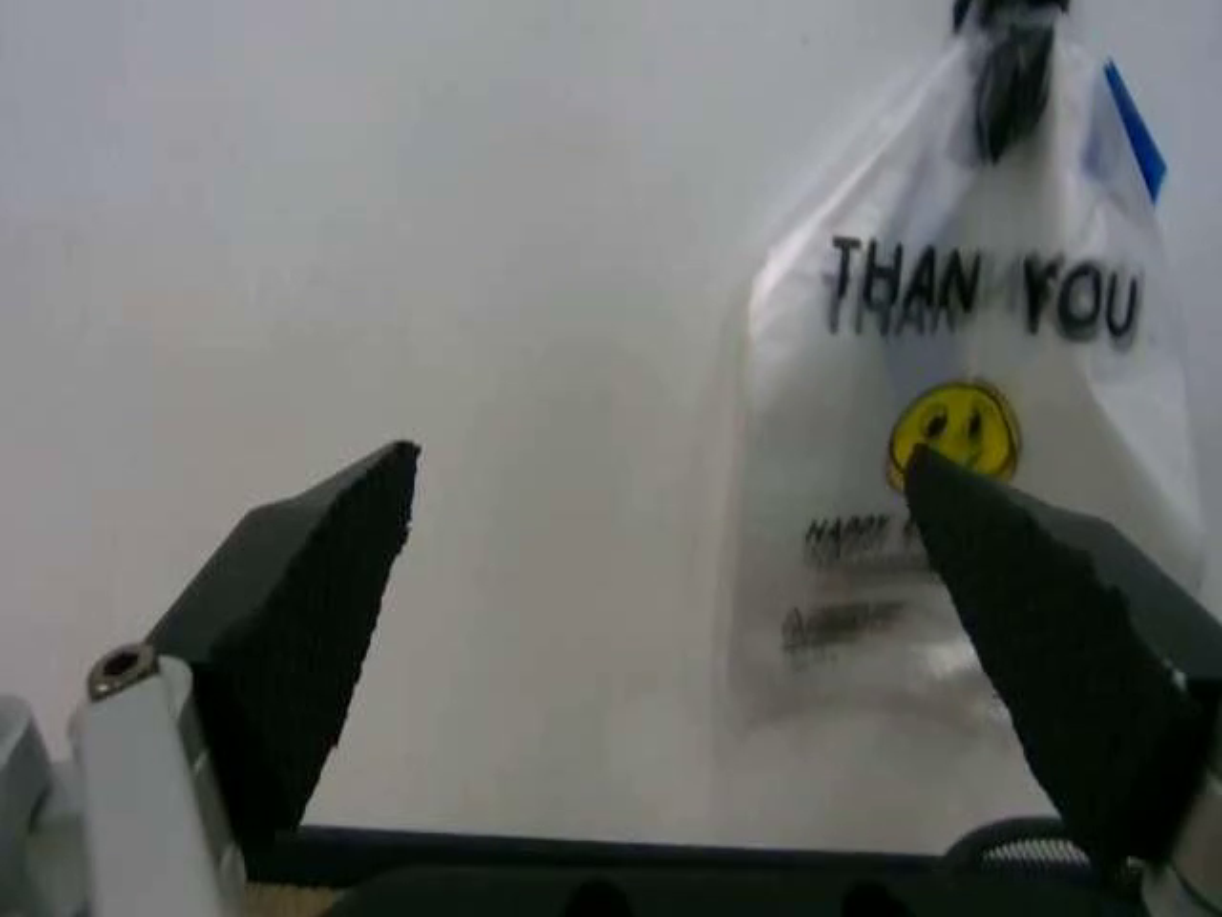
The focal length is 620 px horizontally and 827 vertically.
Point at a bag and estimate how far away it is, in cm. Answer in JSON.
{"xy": [974, 306], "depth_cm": 42.6}
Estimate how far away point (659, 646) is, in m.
0.509
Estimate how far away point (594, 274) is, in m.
0.432
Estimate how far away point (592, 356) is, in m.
0.447
